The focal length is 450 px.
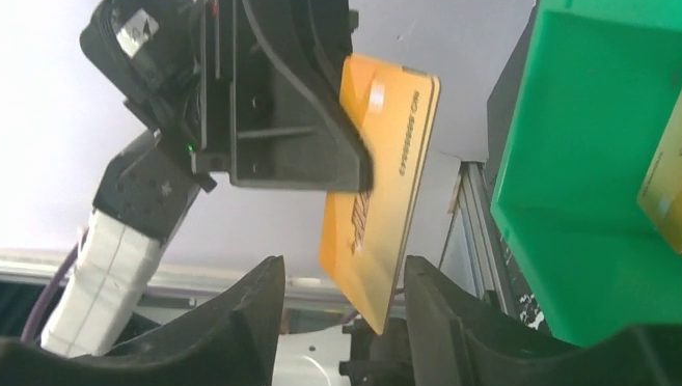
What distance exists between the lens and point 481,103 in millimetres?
589

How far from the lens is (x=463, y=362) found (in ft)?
0.237

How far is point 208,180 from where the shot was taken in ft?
0.985

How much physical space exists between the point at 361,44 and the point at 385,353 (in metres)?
0.360

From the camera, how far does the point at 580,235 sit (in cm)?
21.8

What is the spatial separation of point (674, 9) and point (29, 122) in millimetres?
777

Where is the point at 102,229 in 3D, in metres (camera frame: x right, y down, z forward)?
(-0.171, 0.027, 0.323)

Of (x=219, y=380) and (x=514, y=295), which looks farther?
(x=514, y=295)

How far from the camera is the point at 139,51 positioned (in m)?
0.260

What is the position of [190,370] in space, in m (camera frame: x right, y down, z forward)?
(-0.021, 0.025, 0.062)

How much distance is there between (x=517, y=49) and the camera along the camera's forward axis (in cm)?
40.1

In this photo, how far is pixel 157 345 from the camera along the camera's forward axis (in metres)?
0.076

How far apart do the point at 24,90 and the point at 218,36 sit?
1.917 ft

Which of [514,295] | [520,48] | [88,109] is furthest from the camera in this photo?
[88,109]

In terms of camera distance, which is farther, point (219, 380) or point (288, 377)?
point (288, 377)

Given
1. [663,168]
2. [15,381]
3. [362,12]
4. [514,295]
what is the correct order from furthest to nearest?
[362,12], [514,295], [663,168], [15,381]

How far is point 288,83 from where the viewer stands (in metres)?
0.195

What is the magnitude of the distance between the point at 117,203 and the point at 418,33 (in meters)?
0.391

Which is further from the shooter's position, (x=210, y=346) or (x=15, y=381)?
(x=210, y=346)

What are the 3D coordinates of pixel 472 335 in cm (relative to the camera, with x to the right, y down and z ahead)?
(2.3, 2.5, 7.7)

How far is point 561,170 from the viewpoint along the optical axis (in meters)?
0.235

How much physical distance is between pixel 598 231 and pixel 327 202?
141mm

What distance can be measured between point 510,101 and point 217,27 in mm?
295
